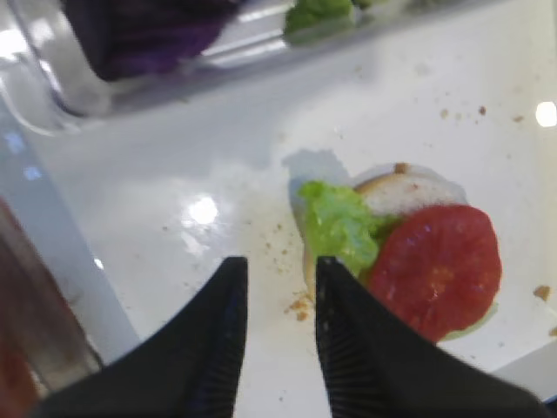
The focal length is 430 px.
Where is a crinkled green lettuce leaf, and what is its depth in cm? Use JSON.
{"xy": [343, 230], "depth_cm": 16.9}
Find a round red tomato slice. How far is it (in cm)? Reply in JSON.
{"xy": [436, 272], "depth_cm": 18.9}
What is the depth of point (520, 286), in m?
0.242
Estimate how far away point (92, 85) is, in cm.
15.9
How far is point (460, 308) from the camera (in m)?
0.200
